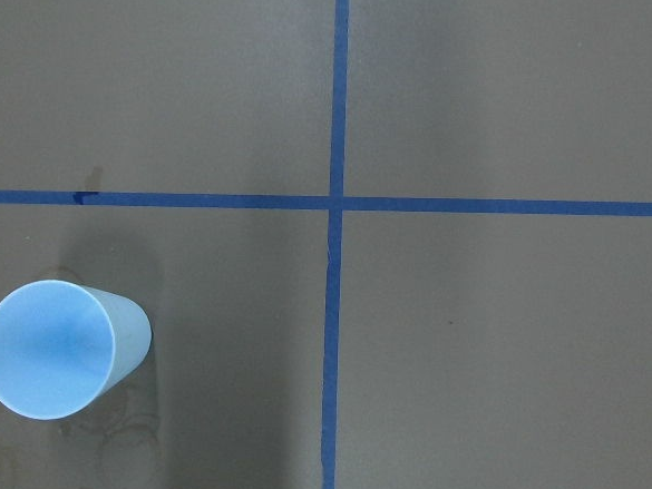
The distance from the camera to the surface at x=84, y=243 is 0.375 m.
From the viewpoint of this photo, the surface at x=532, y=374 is 0.356 m away.
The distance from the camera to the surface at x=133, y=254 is 0.373 m.
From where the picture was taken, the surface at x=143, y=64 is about 0.382 m away.
